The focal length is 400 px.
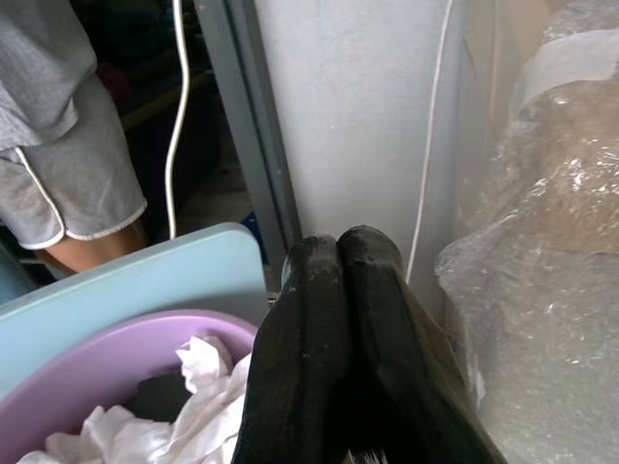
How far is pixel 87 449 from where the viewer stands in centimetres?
39.2

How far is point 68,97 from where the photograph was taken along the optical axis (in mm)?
556

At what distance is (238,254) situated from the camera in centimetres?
47.2

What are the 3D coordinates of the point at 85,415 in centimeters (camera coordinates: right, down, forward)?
(-24.6, 19.9, 42.4)

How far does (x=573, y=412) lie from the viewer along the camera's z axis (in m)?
0.213

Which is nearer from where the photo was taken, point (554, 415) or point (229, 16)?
point (554, 415)

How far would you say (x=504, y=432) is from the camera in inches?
9.93

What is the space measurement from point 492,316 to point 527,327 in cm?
2.1

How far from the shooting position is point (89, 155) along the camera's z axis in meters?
0.629

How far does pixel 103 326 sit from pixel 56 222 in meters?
0.311

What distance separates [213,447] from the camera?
1.099ft

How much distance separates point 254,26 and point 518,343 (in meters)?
0.641

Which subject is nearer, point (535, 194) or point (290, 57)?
point (535, 194)

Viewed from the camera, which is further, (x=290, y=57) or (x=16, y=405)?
(x=290, y=57)

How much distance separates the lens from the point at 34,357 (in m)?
0.409

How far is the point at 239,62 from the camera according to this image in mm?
684

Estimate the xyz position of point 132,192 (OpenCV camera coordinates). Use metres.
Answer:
(-0.342, -0.072, 0.743)

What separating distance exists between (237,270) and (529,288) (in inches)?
13.52

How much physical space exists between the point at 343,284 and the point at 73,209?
2.307ft

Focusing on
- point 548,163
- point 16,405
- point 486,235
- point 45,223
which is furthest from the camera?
point 45,223

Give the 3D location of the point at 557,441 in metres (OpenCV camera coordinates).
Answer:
(0.142, 0.122, 0.228)

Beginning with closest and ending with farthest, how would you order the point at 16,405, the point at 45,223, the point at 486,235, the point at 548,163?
the point at 548,163 < the point at 486,235 < the point at 16,405 < the point at 45,223

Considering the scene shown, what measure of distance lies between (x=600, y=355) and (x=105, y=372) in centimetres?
44.6
